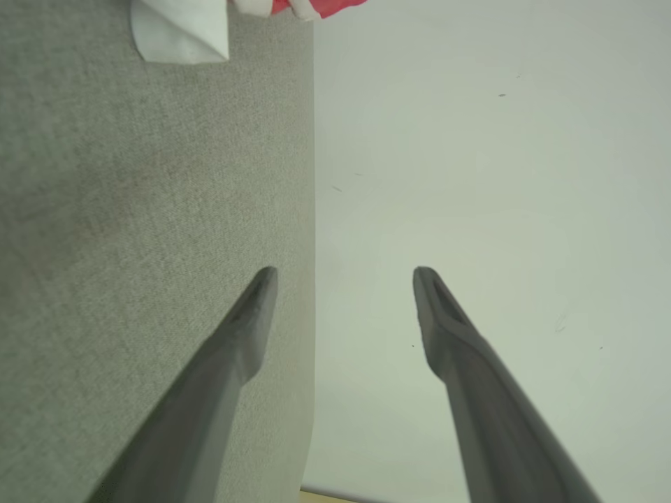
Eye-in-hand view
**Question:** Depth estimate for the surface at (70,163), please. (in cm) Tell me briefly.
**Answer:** The camera sees the surface at (70,163) at a depth of 9.0 centimetres.

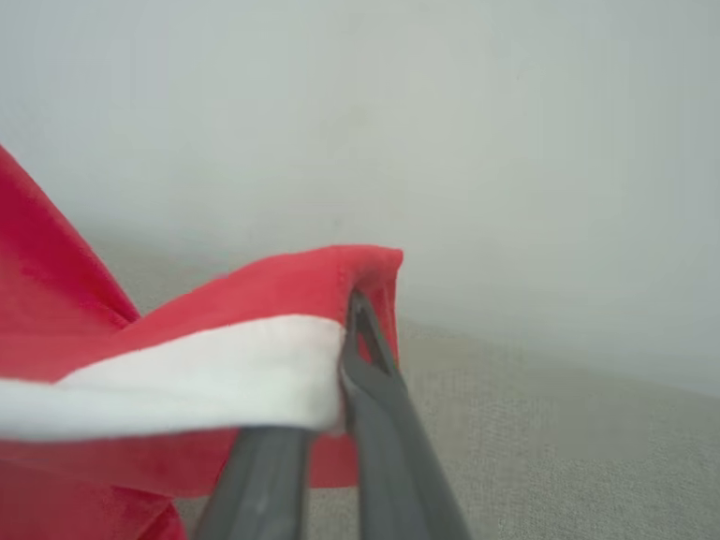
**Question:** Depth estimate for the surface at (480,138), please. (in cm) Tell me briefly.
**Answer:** The camera sees the surface at (480,138) at a depth of 43.6 centimetres.

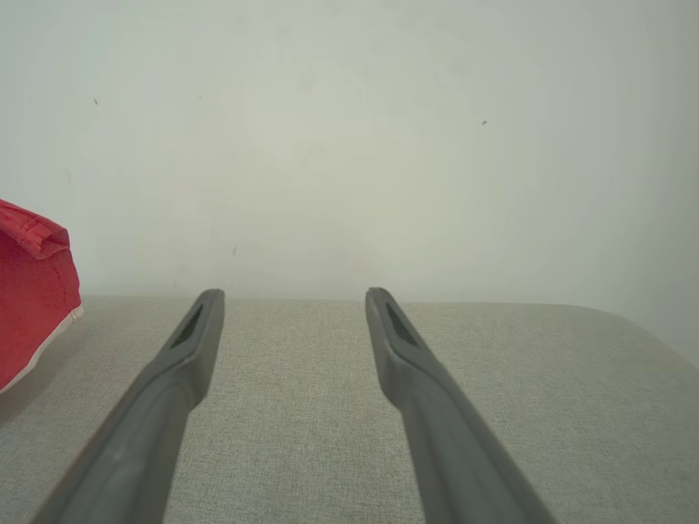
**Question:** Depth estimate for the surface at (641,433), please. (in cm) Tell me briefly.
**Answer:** The camera sees the surface at (641,433) at a depth of 28.7 centimetres.

